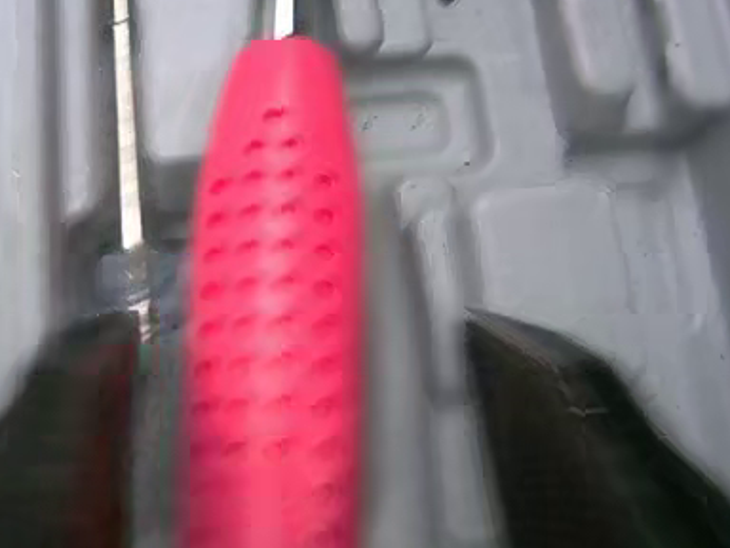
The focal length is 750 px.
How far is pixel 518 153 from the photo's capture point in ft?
0.39

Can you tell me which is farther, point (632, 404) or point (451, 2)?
point (451, 2)

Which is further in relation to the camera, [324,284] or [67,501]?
[324,284]

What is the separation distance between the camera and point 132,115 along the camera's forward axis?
0.11m

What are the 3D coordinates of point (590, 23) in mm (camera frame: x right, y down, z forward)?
(34, -38, 117)

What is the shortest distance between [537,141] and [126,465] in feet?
0.26

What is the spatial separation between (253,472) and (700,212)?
84 millimetres

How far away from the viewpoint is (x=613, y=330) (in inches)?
4.29

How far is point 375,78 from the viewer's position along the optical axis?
120mm

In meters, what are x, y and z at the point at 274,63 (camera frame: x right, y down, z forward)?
(-0.013, -0.030, 0.106)

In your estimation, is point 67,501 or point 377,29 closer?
point 67,501

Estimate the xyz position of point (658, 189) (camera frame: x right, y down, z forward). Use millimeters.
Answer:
(47, -14, 126)

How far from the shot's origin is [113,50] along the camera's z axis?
0.355 ft

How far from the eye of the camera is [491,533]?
0.323ft

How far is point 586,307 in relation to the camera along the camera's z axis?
108 millimetres

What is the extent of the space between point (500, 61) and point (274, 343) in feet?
0.21

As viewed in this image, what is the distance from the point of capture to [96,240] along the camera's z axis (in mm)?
103

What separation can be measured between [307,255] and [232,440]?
25mm

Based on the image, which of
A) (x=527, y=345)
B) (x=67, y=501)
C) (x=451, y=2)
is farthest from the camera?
(x=451, y=2)

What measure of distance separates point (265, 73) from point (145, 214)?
0.088ft

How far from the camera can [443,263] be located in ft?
0.34

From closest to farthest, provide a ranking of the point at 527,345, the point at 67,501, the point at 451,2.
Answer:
1. the point at 67,501
2. the point at 527,345
3. the point at 451,2
